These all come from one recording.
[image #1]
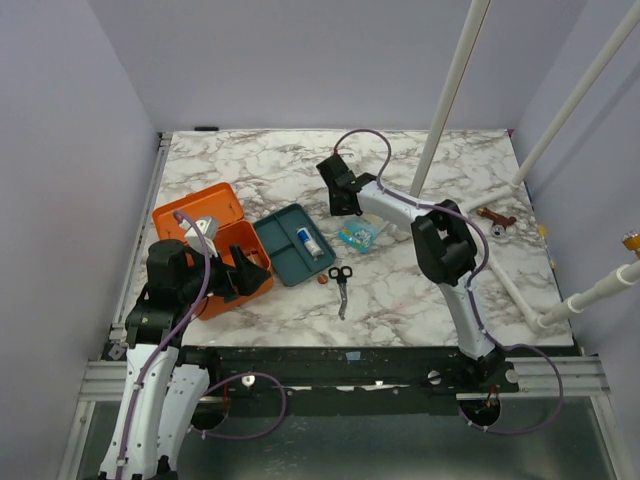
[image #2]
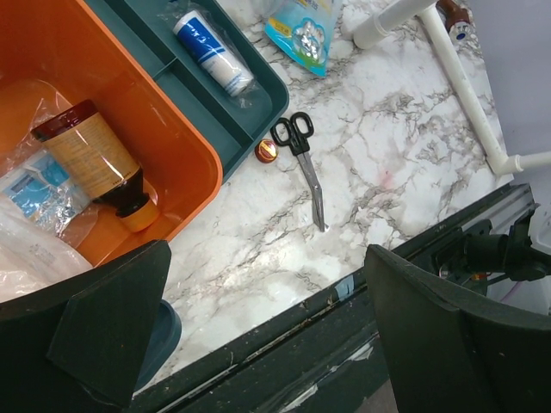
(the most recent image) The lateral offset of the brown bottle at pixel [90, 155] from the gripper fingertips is 4.8 in to the left.
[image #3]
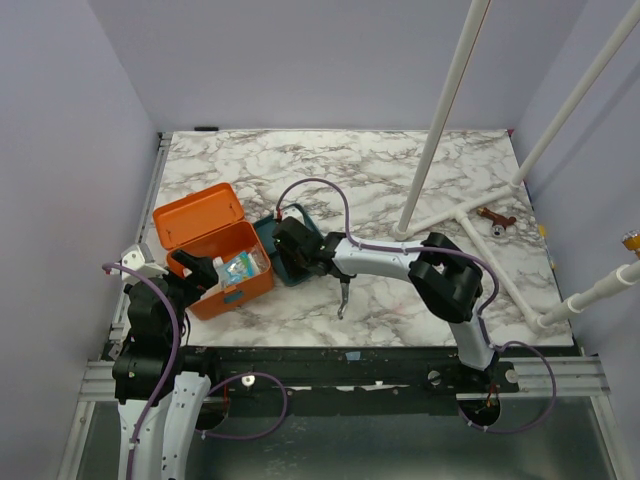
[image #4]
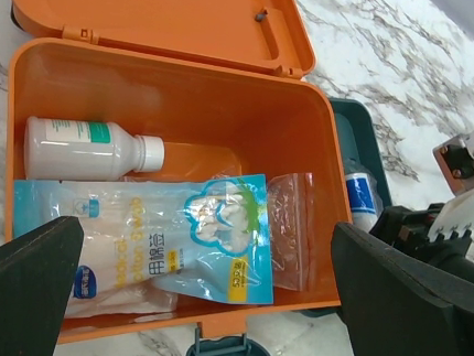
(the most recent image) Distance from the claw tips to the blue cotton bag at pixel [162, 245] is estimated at 5.8 in.
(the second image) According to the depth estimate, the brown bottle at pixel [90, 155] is 9.0 in from the camera.
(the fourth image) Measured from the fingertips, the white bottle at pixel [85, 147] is 7.2 in away.
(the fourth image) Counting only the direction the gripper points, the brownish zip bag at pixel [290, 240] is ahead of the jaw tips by 3.6 in.
